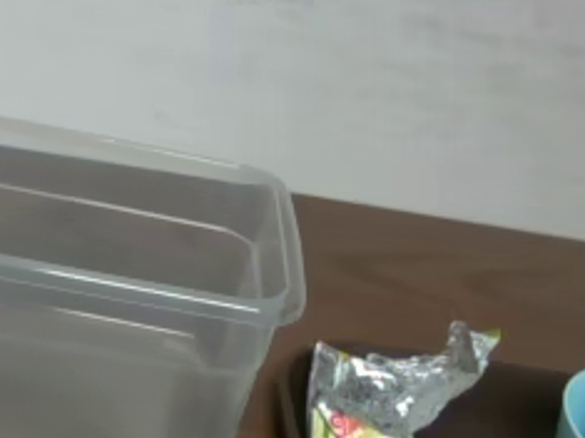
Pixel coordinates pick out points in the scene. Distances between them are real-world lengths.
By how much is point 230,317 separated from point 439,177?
1.302ft

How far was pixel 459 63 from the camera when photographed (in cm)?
61.1

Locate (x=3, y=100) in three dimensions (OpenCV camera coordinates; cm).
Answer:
(-20.7, -8.5, 56.5)

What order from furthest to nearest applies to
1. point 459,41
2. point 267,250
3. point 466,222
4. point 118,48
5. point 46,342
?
point 466,222
point 459,41
point 118,48
point 267,250
point 46,342

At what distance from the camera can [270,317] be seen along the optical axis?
0.283 metres

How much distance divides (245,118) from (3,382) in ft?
1.132

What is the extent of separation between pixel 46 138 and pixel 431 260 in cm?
30.4

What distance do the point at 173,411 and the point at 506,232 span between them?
0.411m

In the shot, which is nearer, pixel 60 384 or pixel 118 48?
pixel 60 384

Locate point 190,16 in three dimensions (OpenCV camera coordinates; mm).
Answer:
(-72, -137, 561)

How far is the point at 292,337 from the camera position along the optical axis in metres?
0.450

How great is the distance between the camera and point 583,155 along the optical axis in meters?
0.663

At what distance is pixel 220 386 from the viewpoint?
302mm

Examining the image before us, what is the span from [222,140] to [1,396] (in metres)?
0.340

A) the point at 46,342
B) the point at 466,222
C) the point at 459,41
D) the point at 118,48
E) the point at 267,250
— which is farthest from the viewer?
the point at 466,222

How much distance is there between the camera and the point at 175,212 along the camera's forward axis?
0.395m

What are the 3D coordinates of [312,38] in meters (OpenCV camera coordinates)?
(0.010, -0.124, 0.583)

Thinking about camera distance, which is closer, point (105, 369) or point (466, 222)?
point (105, 369)

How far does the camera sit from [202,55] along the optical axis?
22.63 inches

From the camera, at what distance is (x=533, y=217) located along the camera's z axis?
0.680 metres

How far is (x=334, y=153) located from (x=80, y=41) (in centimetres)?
20.3

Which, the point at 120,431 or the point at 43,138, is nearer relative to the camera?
the point at 120,431

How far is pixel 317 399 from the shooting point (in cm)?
37.5
